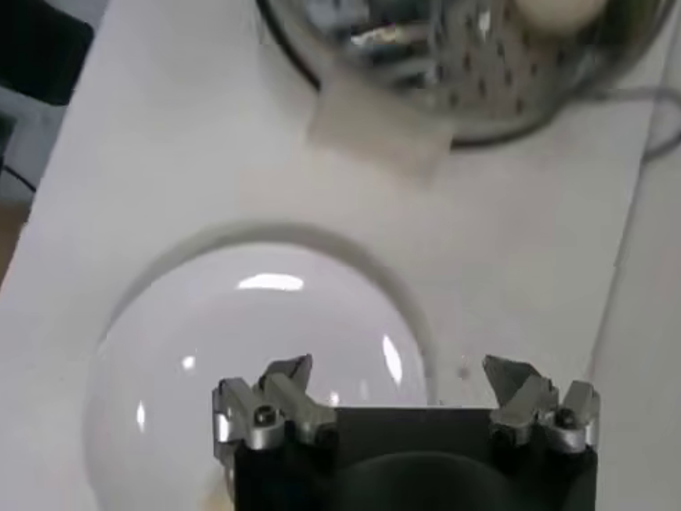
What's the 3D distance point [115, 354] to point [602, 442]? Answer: 18.9 inches
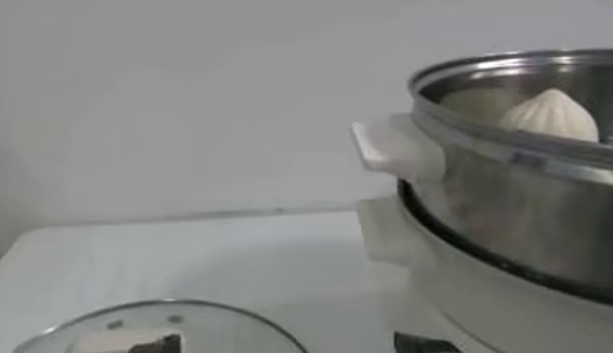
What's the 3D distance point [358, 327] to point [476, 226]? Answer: 8.4 inches
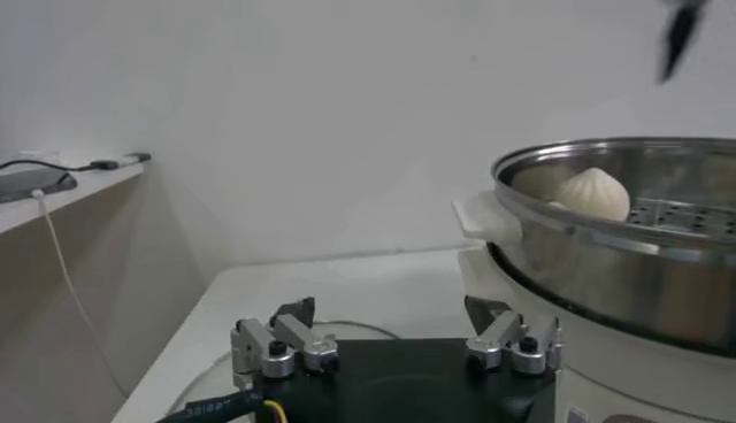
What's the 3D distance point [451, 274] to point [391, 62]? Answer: 13.7 inches
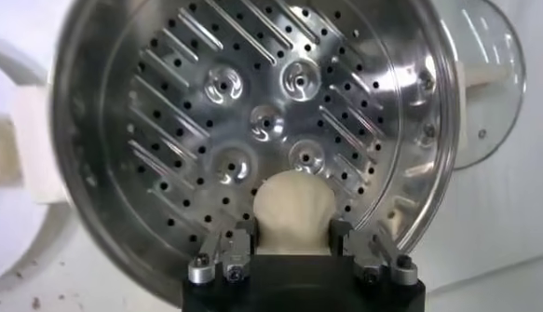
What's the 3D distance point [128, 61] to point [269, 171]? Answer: 6.1 inches
